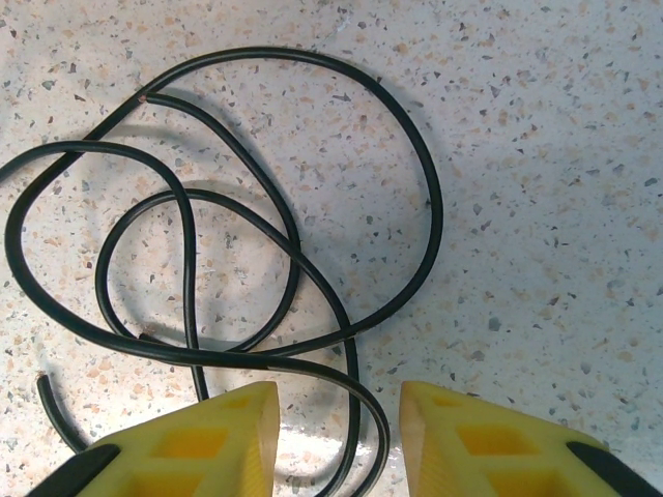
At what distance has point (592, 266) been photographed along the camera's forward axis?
114mm

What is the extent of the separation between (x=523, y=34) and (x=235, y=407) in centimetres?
12.5

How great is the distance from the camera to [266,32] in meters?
0.12

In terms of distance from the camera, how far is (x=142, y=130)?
0.420 feet

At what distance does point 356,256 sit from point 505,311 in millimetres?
46

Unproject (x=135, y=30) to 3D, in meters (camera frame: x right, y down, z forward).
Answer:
(-0.063, -0.071, 0.129)

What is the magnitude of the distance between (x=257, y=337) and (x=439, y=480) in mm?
72

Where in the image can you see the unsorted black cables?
(435, 212)

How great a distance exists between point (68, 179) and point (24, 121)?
2.5 cm

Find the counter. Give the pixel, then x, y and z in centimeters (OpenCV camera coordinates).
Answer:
(539, 155), at (5.9, -2.8, 11.6)

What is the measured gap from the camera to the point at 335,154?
0.12m

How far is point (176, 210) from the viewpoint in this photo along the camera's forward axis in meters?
0.13

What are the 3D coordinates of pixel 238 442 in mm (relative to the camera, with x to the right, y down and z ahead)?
(-15, 31, 65)

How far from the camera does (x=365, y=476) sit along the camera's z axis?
121 mm

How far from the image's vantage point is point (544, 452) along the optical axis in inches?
2.40

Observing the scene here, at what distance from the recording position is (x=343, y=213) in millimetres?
122
